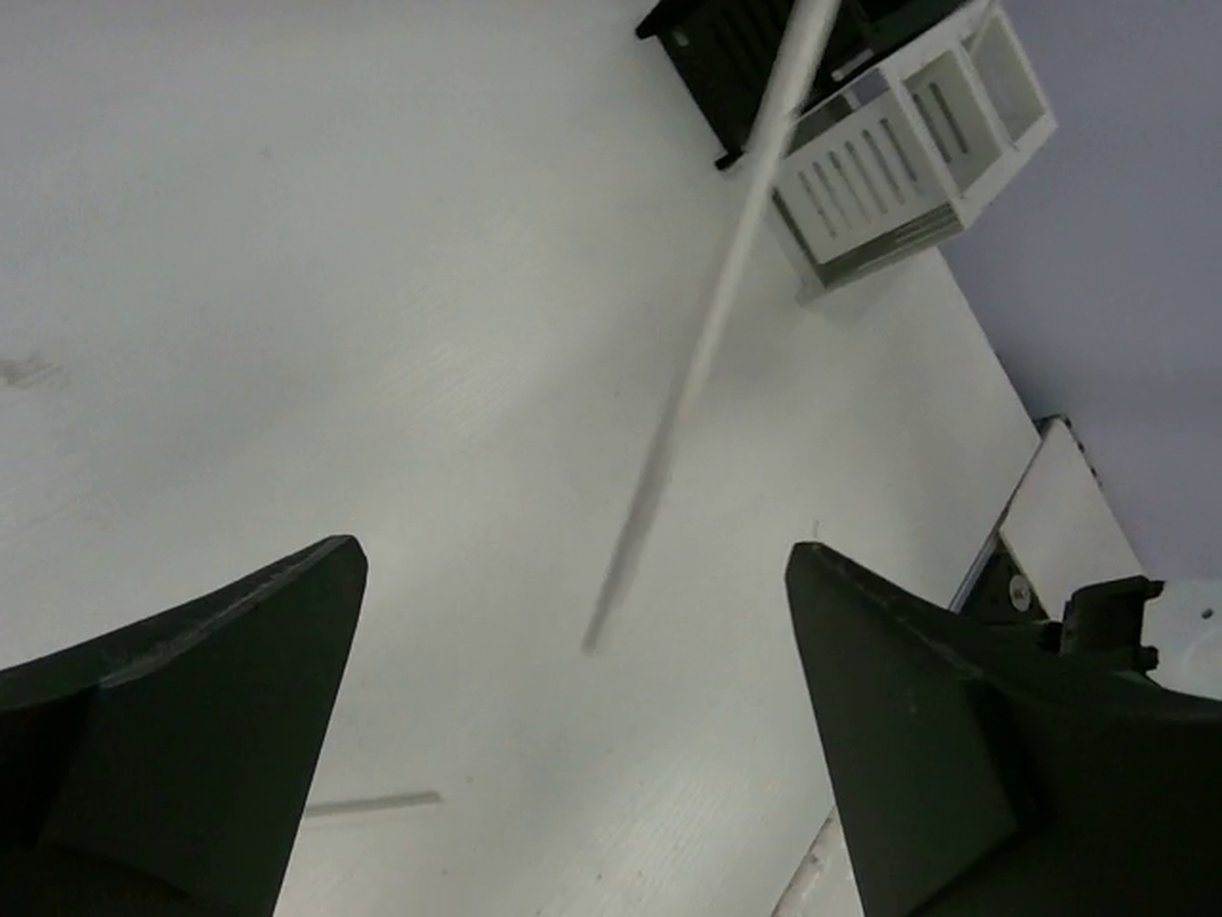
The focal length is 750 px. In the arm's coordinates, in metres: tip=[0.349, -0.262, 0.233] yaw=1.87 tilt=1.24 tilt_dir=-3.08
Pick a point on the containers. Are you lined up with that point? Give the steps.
Containers: at (898, 165)
Going straight down, the gripper lands at: (313, 624)
Error right in the image ≈ 0.273 m
Error up in the image ≈ 0.272 m
Image right, in the arm's axes = (cos(yaw), sin(yaw)) = (cos(1.87), sin(1.87)) = (-0.295, 0.956)
Image up, in the arm's axes = (-sin(yaw), cos(yaw)) = (-0.956, -0.295)
Move = error right × image right + error up × image up = 0.273 × (-0.295, 0.956) + 0.272 × (-0.956, -0.295) = (-0.341, 0.181) m
New position = tip + move = (0.349, -0.262) + (-0.341, 0.181) = (0.008, -0.081) m
Distance to move = √((-0.341)² + 0.181²) = 0.386 m
Lined up (within 0.02 m)? 0.386 ≥ 0.02, so no
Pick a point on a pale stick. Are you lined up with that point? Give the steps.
Pale stick: at (715, 344)
Going straight down, the gripper lands at: (313, 624)
Error right in the image ≈ 0.223 m
Error up in the image ≈ 0.183 m
Image right, in the arm's axes = (cos(yaw), sin(yaw)) = (cos(1.87), sin(1.87)) = (-0.295, 0.956)
Image up, in the arm's axes = (-sin(yaw), cos(yaw)) = (-0.956, -0.295)
Move = error right × image right + error up × image up = 0.223 × (-0.295, 0.956) + 0.183 × (-0.956, -0.295) = (-0.241, 0.159) m
New position = tip + move = (0.349, -0.262) + (-0.241, 0.159) = (0.108, -0.103) m
Distance to move = √((-0.241)² + 0.159²) = 0.289 m
Lined up (within 0.02 m)? 0.289 ≥ 0.02, so no
